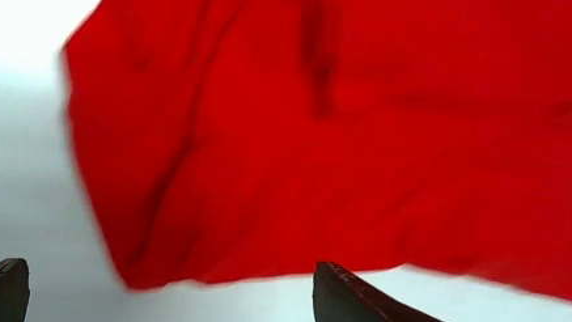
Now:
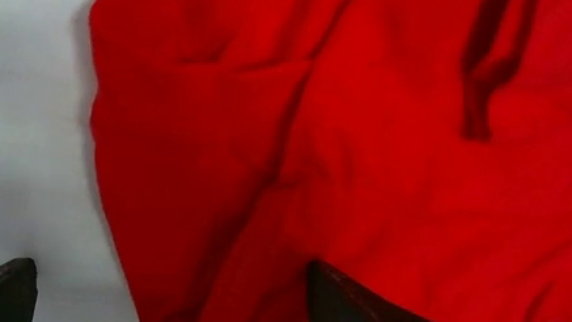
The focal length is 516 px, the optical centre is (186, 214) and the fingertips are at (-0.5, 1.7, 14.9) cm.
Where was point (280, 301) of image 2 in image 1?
[206, 240]
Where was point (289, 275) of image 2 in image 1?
[205, 220]
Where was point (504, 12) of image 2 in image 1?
[322, 26]
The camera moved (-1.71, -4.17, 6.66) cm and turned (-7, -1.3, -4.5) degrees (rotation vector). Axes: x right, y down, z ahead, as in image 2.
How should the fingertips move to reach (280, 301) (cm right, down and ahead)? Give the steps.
In image 1: (206, 240)
Lens distortion: small
With the camera's turn undone = (206, 240) rotated by (7, 1.3, 4.5) degrees = (218, 179)
Disparity in y = 179 - 301 = -122 px
Pixels from centre = 179 - 214 = -35 px
Depth = (focal length * move down - pixels from centre * move ahead) / disparity = (516 * (-4.17) - (-35) * 6.66) / (-122) = (-2151.72 - (-233.1)) / (-122) = -1918.62 / (-122) = 15.7 cm
Right of the camera = (x - centre x) * depth / focal length = (280 - 186) * 15.7 / 516 = 2.9 cm
Down from the camera = (y - centre y) * depth / focal length = (301 - 214) * 15.7 / 516 = 2.6 cm
From the fingertips = (right, down, depth) - fingertips = (2.9, 2.6, 15.7) - (-0.5, 1.7, 14.9) = (3.4, 0.9, 0.8) cm
Would the fingertips close on that exact spot? maybe
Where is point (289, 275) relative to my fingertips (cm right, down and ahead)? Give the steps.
In image 1: (205, 220)
Lens distortion: small
With the camera's turn undone = (205, 220) rotated by (7, 1.3, 4.5) degrees = (219, 159)
Disparity in y = 159 - 275 = -116 px
Pixels from centre = 159 - 214 = -55 px
Depth = (focal length * move down - pixels from centre * move ahead) / disparity = (516 * (-4.17) - (-55) * 6.66) / (-116) = (-2151.72 - (-366.3)) / (-116) = -1785.42 / (-116) = 15.4 cm
Right of the camera = (x - centre x) * depth / focal length = (289 - 186) * 15.4 / 516 = 3.1 cm
Down from the camera = (y - centre y) * depth / focal length = (275 - 214) * 15.4 / 516 = 1.8 cm
From the fingertips = (right, down, depth) - fingertips = (3.1, 1.8, 15.4) - (-0.5, 1.7, 14.9) = (3.6, 0.1, 0.5) cm
Would the fingertips close on that exact spot? maybe
